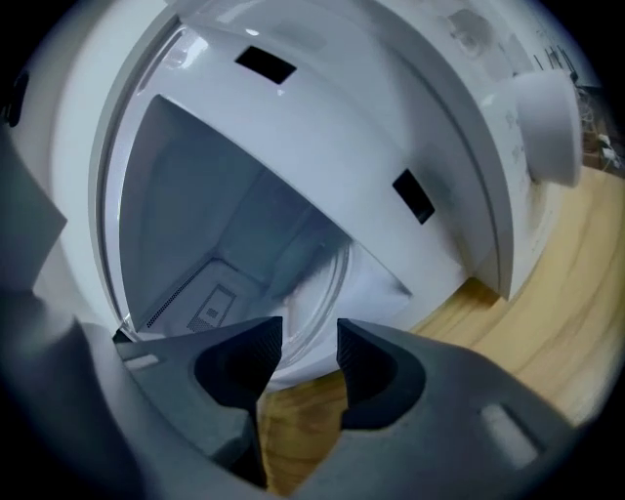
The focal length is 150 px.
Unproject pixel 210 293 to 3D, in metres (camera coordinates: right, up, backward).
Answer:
(-0.229, -0.101, -0.288)

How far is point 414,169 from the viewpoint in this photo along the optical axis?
1.81 inches

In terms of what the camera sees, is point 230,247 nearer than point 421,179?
No

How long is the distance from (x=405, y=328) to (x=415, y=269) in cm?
5.9

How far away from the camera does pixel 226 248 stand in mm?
339

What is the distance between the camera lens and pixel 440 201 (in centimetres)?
5.1

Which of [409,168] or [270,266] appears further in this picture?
[270,266]

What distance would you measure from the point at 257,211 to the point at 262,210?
0.011 metres

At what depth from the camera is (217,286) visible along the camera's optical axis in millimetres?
309

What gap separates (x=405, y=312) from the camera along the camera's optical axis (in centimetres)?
7.9

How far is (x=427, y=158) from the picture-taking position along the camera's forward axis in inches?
1.71

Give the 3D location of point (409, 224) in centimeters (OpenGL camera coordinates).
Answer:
(4.2, 1.0, -5.6)

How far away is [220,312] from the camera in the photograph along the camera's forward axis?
0.287 meters

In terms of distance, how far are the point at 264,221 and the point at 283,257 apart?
0.309 ft

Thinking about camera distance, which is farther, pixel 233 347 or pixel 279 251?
pixel 279 251

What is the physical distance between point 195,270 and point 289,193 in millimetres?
263

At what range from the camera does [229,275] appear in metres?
0.347

